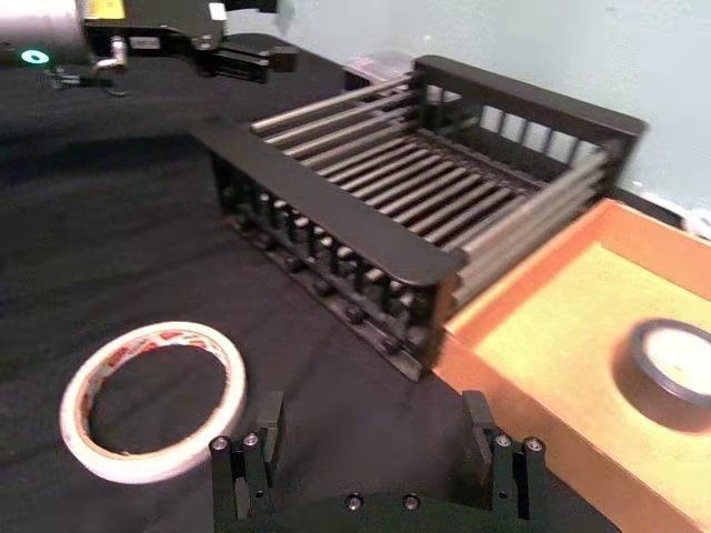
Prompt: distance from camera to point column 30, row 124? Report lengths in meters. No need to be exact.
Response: Approx. 0.51m

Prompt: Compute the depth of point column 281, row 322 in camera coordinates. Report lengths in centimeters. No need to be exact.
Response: Approx. 28cm

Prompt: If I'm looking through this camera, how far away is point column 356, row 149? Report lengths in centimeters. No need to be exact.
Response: Approx. 42cm

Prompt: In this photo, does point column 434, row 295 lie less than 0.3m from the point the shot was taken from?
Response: Yes

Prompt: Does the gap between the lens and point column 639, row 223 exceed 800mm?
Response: No

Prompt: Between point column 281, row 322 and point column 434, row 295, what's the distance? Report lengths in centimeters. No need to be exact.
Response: Approx. 12cm

